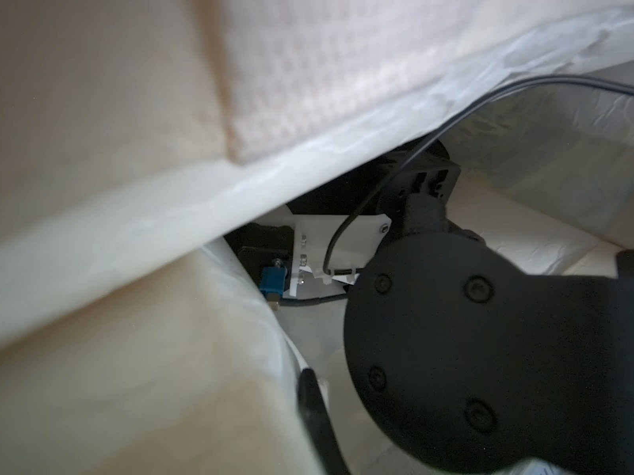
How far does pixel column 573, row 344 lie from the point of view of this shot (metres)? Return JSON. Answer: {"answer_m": 0.067}
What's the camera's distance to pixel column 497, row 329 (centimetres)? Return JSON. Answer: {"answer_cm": 7.8}
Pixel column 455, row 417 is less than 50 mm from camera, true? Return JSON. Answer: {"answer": false}
